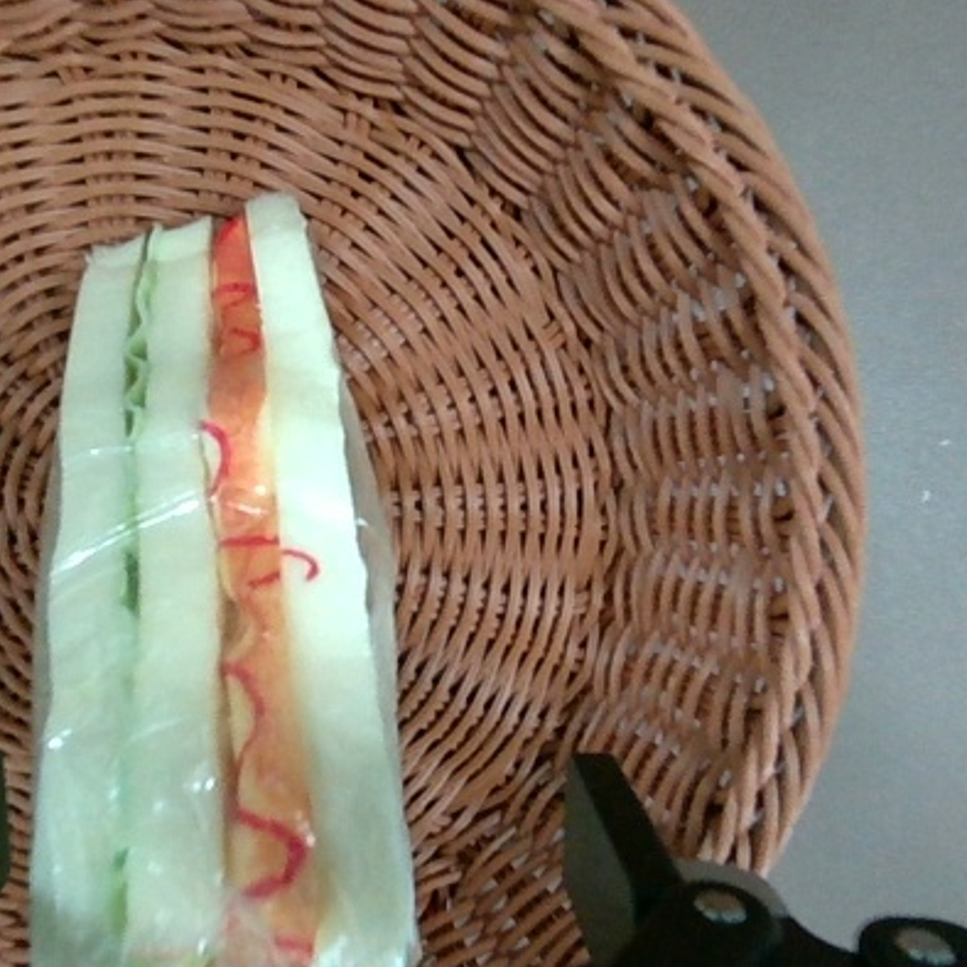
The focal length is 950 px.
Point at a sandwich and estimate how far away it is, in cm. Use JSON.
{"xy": [219, 631], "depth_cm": 13.8}
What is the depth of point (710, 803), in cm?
19.4
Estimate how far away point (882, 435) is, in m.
0.238
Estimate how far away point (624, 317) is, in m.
0.208
